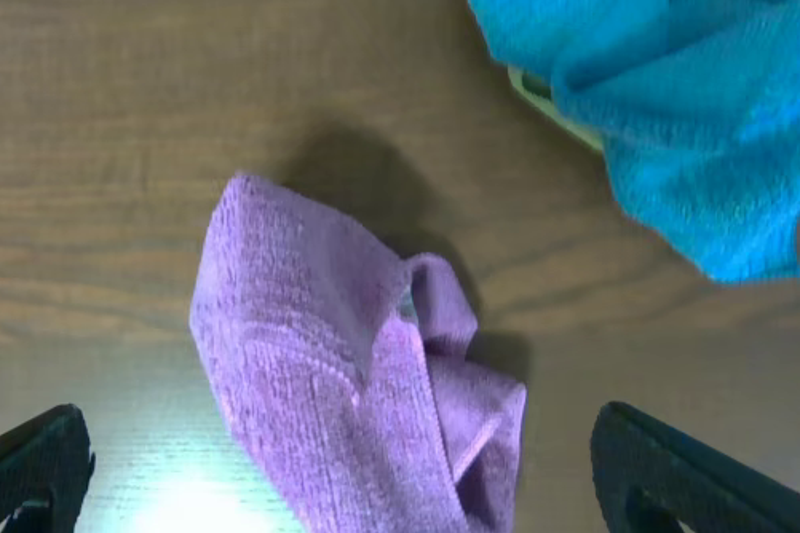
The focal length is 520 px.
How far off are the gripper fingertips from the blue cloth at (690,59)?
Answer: The gap is 200 mm.
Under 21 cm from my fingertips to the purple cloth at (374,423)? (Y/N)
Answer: Y
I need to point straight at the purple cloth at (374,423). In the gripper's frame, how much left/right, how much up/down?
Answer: Shift 18 mm to the right and 88 mm down.
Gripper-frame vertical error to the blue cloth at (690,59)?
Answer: The up/down move of the end effector in its own frame that lines it up with the blue cloth at (690,59) is 58 mm up.
